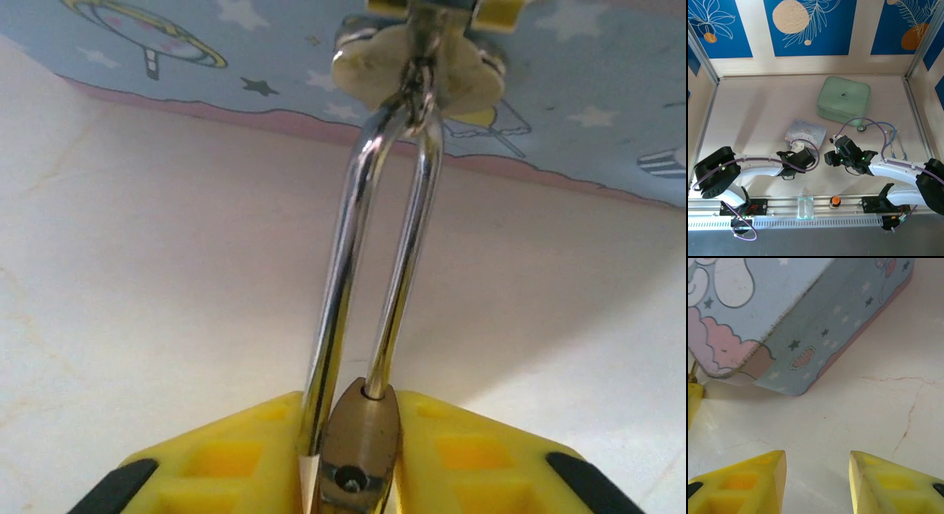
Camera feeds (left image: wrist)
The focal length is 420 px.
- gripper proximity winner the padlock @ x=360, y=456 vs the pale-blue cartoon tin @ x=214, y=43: the padlock
